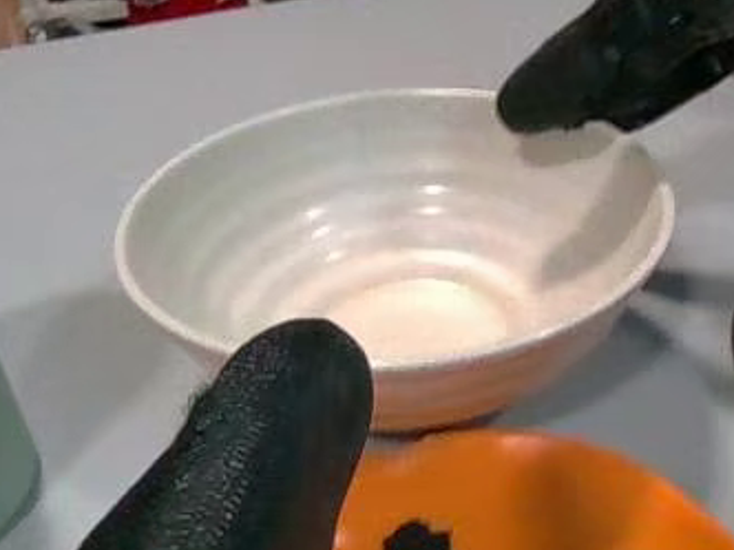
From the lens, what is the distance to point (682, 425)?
0.858 feet

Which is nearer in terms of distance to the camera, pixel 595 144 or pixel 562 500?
pixel 562 500

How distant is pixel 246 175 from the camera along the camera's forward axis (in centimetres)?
32.3

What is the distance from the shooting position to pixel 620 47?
0.260m

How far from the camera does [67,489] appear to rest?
283mm

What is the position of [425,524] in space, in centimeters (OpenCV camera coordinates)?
(1.5, 6.4, 22.8)

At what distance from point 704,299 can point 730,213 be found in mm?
69

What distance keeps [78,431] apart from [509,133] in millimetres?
176

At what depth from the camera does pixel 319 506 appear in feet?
0.250

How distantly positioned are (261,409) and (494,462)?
16.8 cm

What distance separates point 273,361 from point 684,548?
15.9 centimetres

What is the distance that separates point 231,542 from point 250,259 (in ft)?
0.849

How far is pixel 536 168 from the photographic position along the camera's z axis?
0.318 metres

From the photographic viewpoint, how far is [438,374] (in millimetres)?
228

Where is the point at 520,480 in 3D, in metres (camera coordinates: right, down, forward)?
(0.040, 0.053, 0.230)

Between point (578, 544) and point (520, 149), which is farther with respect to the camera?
point (520, 149)

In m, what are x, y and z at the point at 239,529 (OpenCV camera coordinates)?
(-0.009, 0.018, 0.064)

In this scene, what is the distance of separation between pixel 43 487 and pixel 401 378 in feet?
0.416

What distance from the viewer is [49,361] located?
329 mm

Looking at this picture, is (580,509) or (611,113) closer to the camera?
(580,509)

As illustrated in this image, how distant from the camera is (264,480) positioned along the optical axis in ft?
0.223
